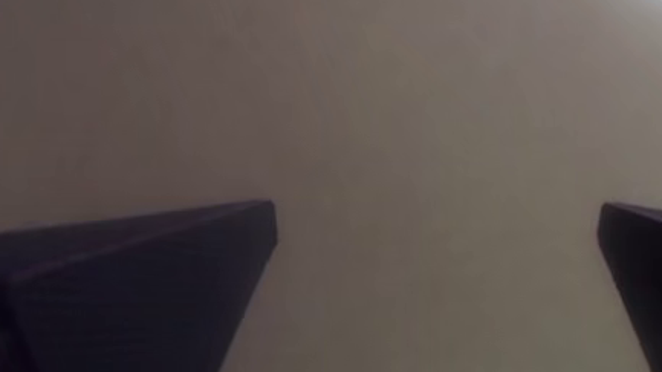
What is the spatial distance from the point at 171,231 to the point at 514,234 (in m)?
0.300

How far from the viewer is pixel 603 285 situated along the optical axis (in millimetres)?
327

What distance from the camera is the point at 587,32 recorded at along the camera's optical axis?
14.65 inches

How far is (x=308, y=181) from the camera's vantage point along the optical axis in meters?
0.354

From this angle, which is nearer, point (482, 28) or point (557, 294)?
point (557, 294)

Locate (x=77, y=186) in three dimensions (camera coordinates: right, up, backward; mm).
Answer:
(-188, -8, -357)

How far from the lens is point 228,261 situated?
0.097 meters

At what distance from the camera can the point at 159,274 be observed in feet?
0.249

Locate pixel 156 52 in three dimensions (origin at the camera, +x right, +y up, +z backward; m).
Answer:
(-0.137, 0.095, -0.380)

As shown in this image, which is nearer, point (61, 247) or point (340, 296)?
point (61, 247)

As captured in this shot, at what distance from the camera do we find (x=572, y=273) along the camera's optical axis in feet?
1.086

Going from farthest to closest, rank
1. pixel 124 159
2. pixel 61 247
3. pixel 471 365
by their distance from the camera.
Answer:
pixel 124 159 → pixel 471 365 → pixel 61 247

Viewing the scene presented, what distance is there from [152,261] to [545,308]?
0.311 metres

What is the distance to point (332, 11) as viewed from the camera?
38.3 cm

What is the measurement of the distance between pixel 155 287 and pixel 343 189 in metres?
0.280

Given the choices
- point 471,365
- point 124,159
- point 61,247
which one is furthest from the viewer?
point 124,159

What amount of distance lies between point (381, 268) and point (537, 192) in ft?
0.394

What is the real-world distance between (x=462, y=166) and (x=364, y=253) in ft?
0.294

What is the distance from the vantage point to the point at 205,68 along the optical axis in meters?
0.376

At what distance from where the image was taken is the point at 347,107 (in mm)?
365

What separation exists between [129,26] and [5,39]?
130 millimetres

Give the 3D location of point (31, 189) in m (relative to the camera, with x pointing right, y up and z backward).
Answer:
(-0.232, -0.014, -0.358)
